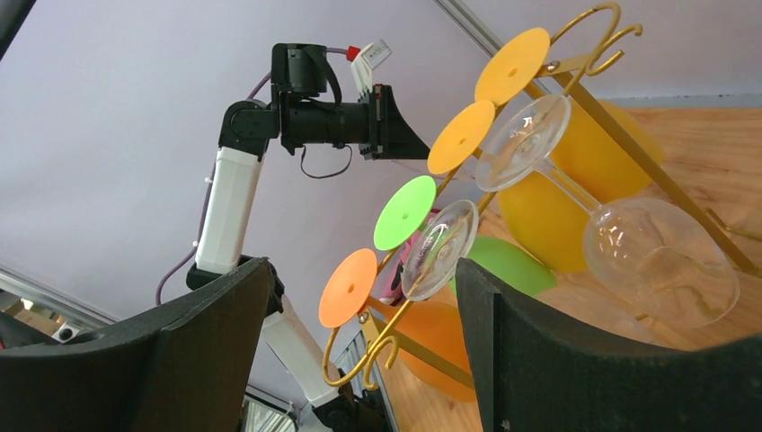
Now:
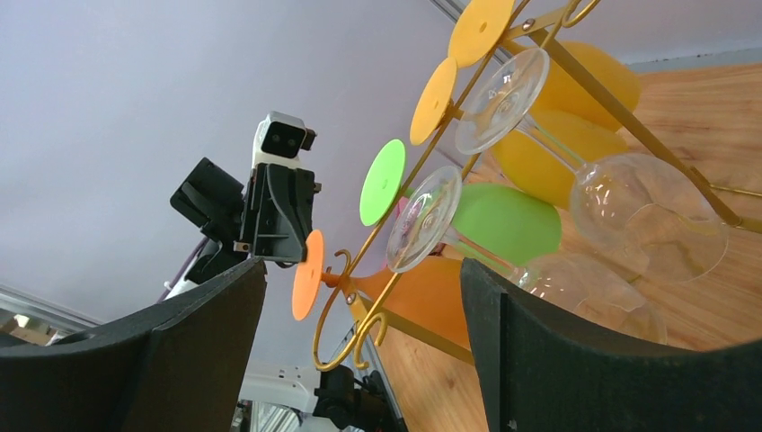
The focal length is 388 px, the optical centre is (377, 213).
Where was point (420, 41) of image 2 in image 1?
[443, 62]
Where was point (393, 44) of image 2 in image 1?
[415, 63]
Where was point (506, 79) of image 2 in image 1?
[527, 121]
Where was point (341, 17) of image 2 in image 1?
[367, 34]
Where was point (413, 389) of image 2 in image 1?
[413, 406]
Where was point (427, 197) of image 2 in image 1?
[444, 227]
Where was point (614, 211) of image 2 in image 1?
[626, 253]
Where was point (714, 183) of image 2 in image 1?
[730, 226]
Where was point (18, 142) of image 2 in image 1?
[49, 136]
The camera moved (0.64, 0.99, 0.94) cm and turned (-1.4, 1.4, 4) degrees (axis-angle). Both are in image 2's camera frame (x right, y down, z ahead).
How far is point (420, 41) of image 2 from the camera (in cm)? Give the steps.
Match in image 1: (443, 62)
Lens distortion: small
Without the rotation = (443, 62) rotated by (1.4, -1.4, -4) degrees = (423, 48)
Shift in y = 48 − 41 = 7 px, too small to triangulate
Depth by eye ≈ 85.6 cm
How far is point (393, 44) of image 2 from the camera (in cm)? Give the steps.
Match in image 1: (415, 63)
Lens distortion: small
Without the rotation = (415, 63) rotated by (1.4, -1.4, -4) degrees = (395, 50)
Shift in y = 50 − 44 = 6 px, too small to triangulate
Depth by eye ≈ 84.4 cm
